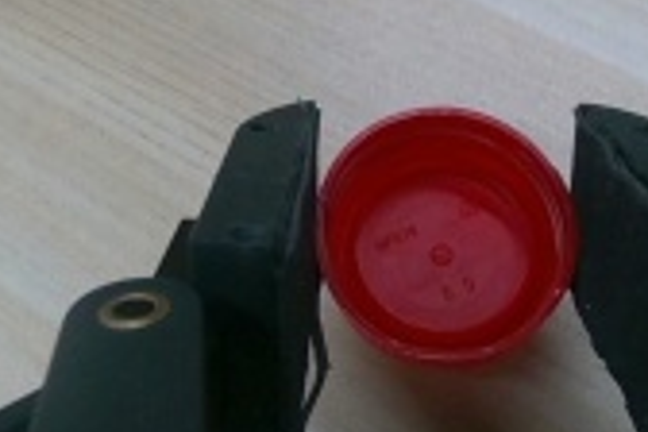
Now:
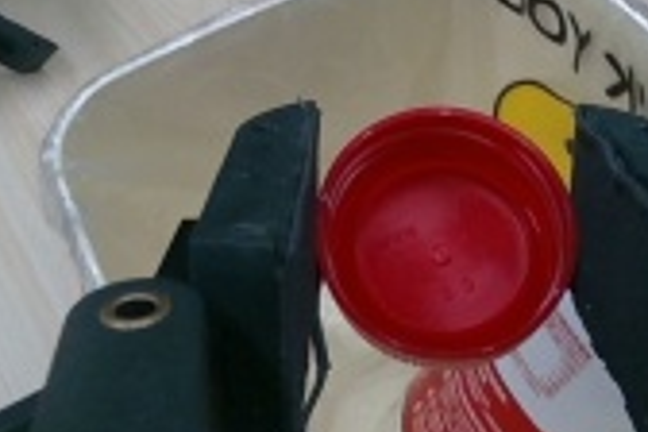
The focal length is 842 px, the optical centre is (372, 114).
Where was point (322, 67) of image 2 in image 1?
out of view
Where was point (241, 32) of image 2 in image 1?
out of view
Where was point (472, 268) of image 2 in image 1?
moved
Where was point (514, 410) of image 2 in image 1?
out of view
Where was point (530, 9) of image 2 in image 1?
out of view
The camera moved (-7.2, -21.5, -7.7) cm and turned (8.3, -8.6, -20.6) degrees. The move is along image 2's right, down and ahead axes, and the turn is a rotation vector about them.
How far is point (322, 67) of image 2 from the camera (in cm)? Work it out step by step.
Match in image 1: out of view, so can't triangulate
Depth ≈ 26.2 cm
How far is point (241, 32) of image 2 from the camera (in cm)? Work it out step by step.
Match in image 1: out of view, so can't triangulate
Depth ≈ 23.5 cm
